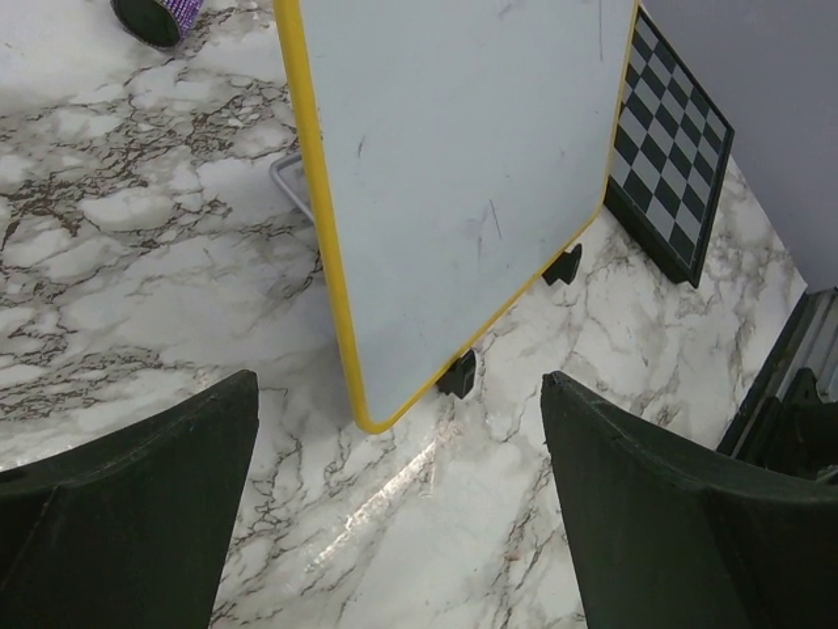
Is the whiteboard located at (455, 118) less than 300mm from the gripper's fingertips?
(A) No (B) Yes
(B) Yes
